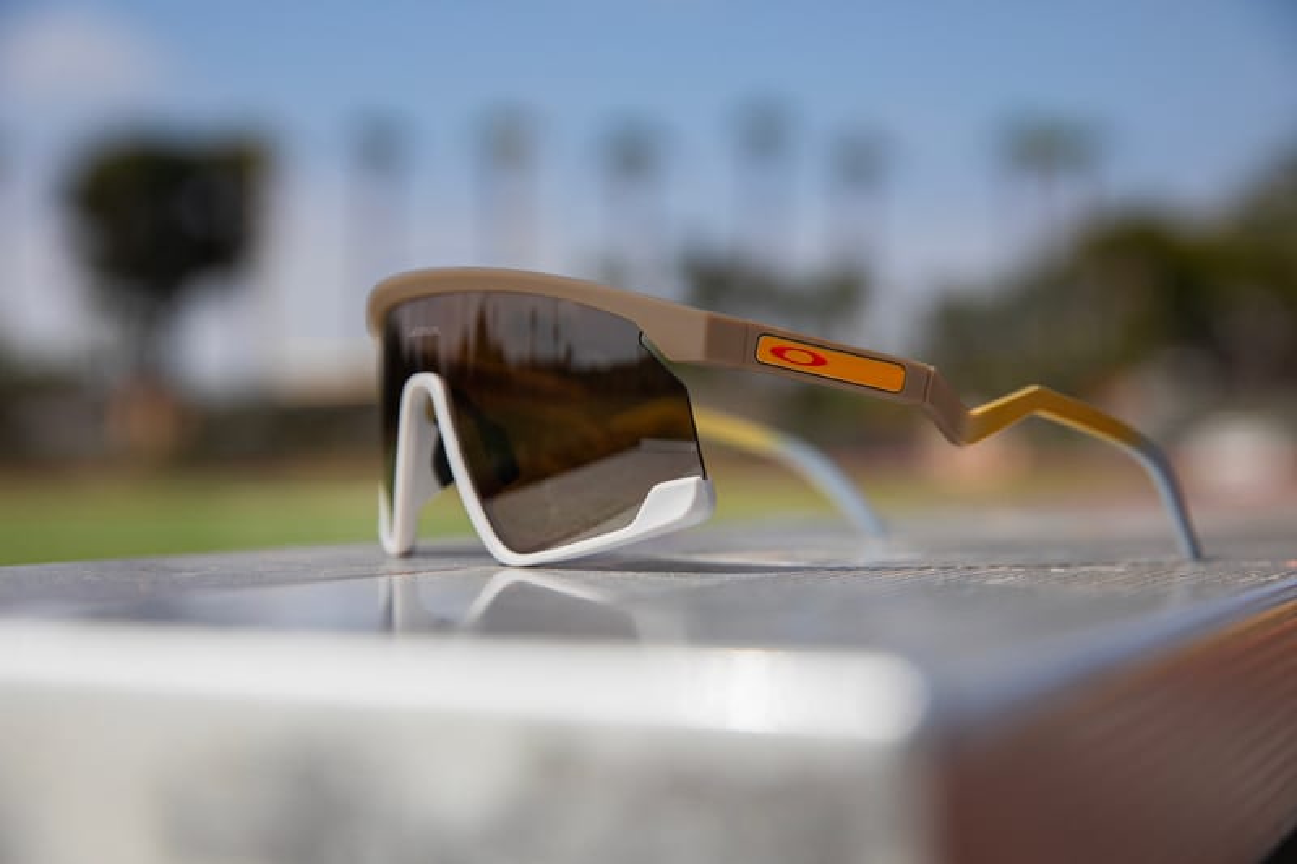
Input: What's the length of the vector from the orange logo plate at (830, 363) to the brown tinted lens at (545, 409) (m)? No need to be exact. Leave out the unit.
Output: 0.08
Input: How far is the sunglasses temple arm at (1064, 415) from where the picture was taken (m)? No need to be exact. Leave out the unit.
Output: 0.46
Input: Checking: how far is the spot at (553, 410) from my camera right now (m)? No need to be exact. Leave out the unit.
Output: 0.45
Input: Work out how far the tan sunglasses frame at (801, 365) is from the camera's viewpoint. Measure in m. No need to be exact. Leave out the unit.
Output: 0.40
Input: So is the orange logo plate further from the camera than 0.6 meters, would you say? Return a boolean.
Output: False
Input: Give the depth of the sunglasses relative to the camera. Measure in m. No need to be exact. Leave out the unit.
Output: 0.44
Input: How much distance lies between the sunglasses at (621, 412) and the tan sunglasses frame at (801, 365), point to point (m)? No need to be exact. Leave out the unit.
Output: 0.05
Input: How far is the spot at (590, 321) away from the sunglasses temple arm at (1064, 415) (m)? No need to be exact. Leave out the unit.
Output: 0.11
